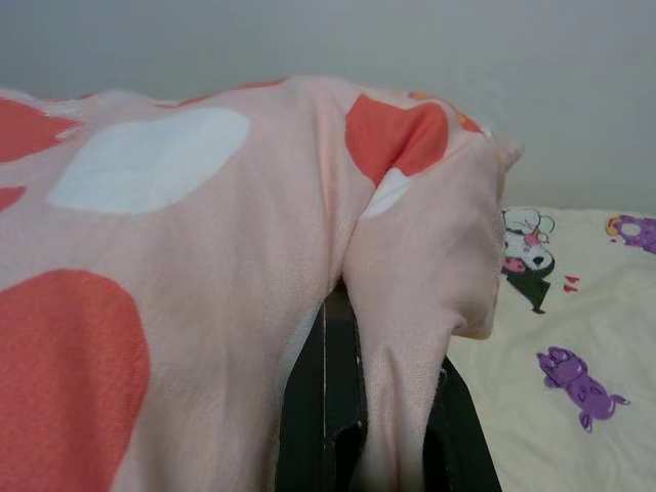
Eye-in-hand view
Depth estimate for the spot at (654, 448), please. 46.7 cm
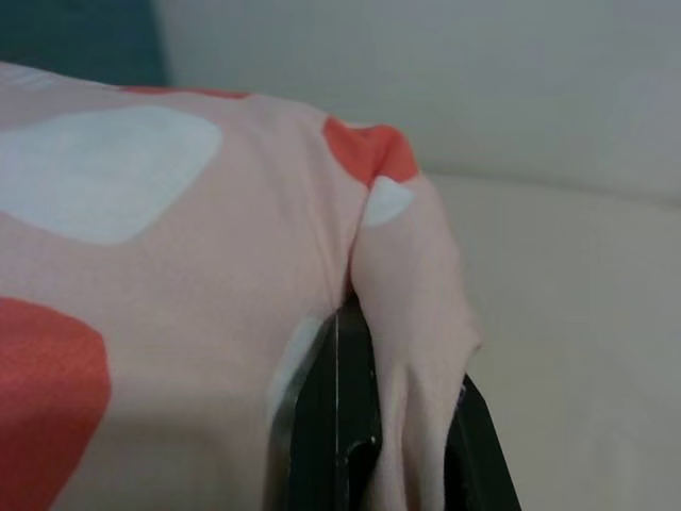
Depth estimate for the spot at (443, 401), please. 6.6 cm
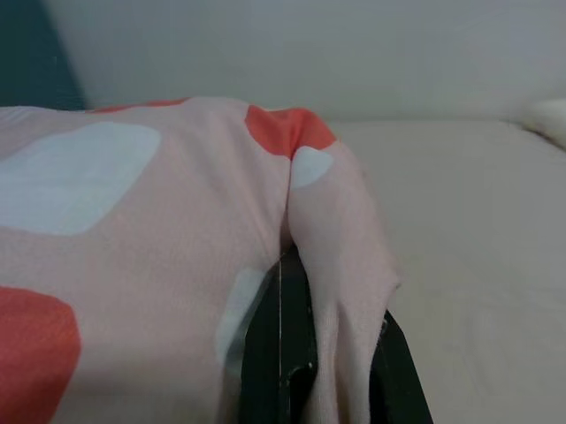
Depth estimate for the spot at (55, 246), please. 7.3 cm
